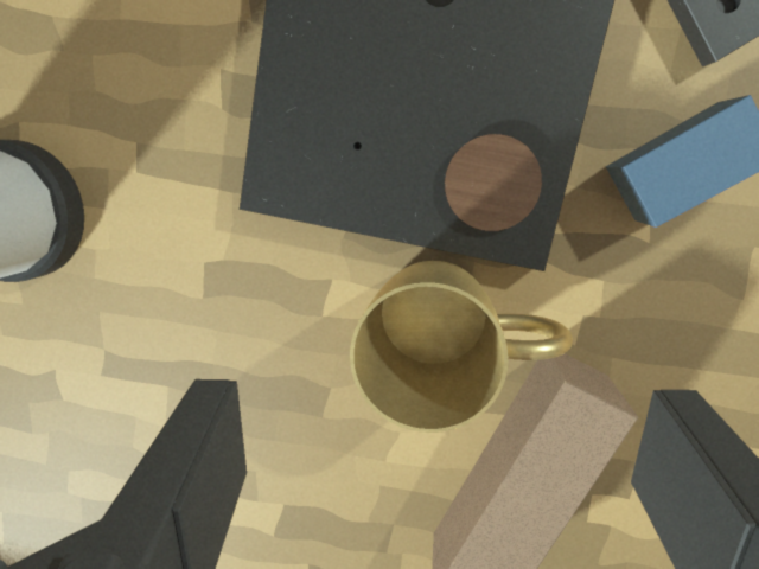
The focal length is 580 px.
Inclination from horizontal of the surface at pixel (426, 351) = 0°
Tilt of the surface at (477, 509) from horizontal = 89°
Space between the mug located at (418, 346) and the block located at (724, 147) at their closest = 6.9 centimetres
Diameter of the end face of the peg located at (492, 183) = 5.1 centimetres
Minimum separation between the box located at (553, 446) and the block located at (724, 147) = 8.8 centimetres
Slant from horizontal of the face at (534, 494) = 0°
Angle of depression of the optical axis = 76°
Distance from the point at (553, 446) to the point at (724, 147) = 17.3 centimetres
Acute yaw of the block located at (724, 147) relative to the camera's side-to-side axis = 31°
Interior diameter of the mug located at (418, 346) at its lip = 7.2 centimetres
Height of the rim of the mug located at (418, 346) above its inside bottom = 8.4 centimetres
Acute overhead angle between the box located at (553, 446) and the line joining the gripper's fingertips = 65°
